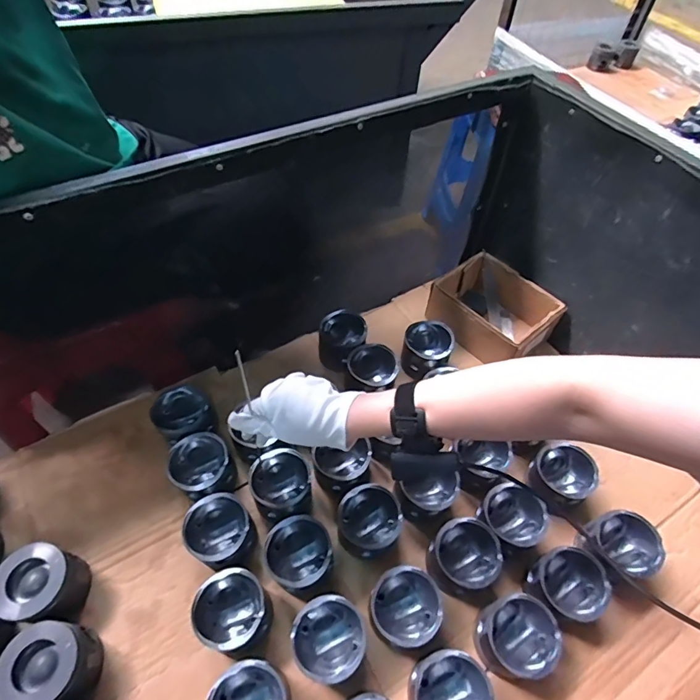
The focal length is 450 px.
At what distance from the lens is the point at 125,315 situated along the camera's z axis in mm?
737

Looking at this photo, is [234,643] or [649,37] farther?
[649,37]

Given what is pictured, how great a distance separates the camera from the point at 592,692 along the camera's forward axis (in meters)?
0.55

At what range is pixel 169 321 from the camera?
0.79 m

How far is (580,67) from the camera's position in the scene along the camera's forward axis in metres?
1.70

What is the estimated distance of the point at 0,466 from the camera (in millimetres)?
694

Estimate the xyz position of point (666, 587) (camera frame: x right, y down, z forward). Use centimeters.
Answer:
(44.1, 33.1, 63.1)

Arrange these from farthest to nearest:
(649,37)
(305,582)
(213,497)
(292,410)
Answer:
(649,37), (213,497), (305,582), (292,410)

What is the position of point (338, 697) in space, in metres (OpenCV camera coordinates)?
(-0.014, 0.422, 0.548)

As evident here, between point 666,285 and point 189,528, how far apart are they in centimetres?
74.1

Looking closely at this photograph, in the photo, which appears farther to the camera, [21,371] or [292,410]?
[21,371]

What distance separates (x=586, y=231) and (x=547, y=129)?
0.17m

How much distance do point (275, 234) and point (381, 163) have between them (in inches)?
8.28

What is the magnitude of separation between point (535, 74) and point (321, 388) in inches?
23.37

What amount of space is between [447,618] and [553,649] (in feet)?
0.43

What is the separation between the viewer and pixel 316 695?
552 millimetres

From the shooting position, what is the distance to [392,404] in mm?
448

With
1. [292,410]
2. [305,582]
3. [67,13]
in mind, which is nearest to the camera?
[292,410]

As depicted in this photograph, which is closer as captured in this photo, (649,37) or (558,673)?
(558,673)

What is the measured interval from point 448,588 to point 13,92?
2.543ft

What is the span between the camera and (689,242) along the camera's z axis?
58.8 cm

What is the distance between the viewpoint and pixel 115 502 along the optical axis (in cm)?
67.7

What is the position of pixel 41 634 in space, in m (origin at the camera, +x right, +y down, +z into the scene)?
(-0.358, 0.330, 0.525)
